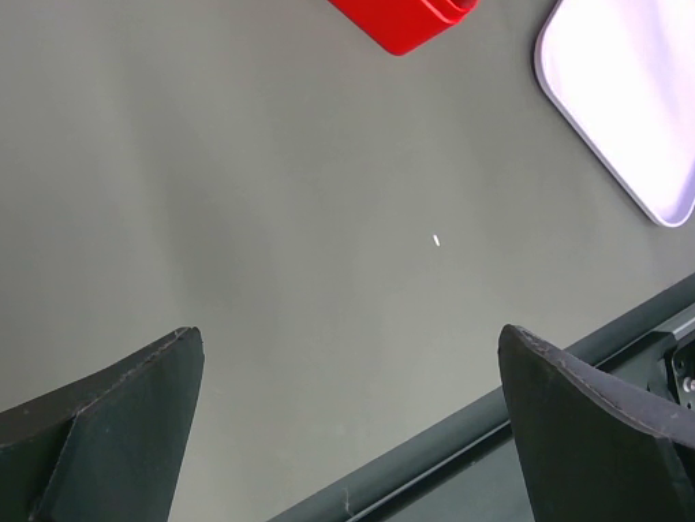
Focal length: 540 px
The depth of the lilac tray at (x=646, y=94) is 459 mm.
Comparing the point at (x=6, y=395) with the point at (x=627, y=167), the object at greater depth is the point at (x=627, y=167).
Of the point at (x=317, y=413) and the point at (x=159, y=36), the lower depth value goes to the point at (x=159, y=36).
The point at (x=157, y=217) is at a depth of 277 mm.
Measured from the camera, the point at (x=182, y=417) is 131 mm away.
Straight-line distance, the lilac tray at (x=646, y=94) to the point at (x=182, y=417): 480 mm.
The real-world distance between the point at (x=377, y=153) and the point at (x=157, y=217) is approximately 140 mm.
